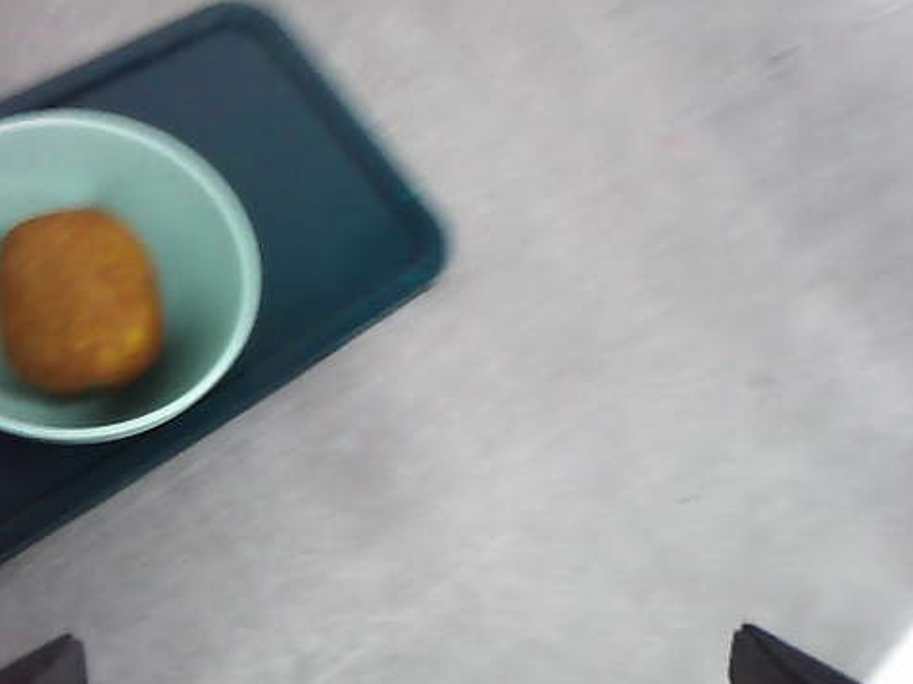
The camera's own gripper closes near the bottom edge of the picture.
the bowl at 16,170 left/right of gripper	left
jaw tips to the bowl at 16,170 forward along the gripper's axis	24 cm
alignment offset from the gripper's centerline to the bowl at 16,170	left: 15 cm / up: 5 cm
